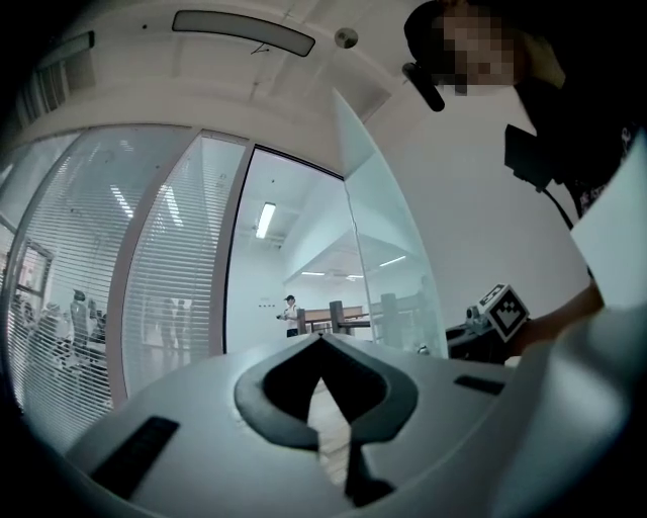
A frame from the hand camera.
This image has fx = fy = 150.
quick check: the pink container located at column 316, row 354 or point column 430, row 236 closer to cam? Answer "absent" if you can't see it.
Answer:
absent
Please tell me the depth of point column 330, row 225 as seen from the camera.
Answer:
approx. 258 centimetres
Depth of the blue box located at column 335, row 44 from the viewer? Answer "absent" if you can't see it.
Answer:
absent
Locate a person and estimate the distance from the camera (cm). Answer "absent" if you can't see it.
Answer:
column 291, row 315, 330 centimetres
